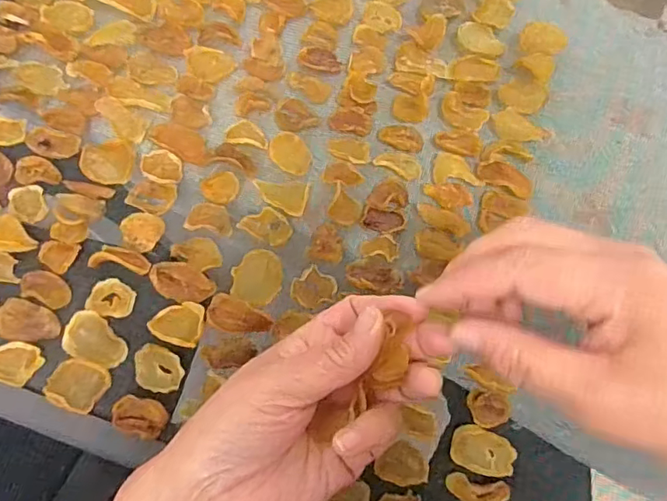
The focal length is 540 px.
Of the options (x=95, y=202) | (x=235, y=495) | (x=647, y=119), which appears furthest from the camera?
(x=647, y=119)

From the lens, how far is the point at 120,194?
35.0 cm

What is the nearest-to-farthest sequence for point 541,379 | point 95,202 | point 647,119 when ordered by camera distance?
point 541,379 < point 95,202 < point 647,119

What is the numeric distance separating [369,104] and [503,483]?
0.818ft

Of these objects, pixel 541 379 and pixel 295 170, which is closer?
pixel 541 379

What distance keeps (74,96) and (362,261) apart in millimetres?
226

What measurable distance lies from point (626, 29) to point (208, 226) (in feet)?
1.133

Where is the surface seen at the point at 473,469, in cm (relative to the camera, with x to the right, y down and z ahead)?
(7.7, 12.1, 29.7)

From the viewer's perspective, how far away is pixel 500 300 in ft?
0.690

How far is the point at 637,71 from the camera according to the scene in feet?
1.306

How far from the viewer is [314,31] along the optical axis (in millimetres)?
385

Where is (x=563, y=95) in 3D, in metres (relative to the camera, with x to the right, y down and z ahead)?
(0.166, -0.112, 0.388)

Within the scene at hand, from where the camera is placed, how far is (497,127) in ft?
1.215

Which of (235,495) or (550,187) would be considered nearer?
(235,495)

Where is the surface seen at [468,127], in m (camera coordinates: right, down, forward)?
(0.093, -0.085, 0.371)

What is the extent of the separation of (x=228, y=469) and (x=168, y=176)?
7.90 inches

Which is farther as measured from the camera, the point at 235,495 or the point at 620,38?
the point at 620,38

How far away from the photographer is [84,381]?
1.006 ft

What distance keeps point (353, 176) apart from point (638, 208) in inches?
7.63

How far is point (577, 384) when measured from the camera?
0.654ft

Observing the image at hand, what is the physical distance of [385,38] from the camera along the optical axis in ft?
1.273

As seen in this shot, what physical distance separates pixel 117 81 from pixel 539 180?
0.973ft

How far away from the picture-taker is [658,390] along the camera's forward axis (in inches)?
7.50
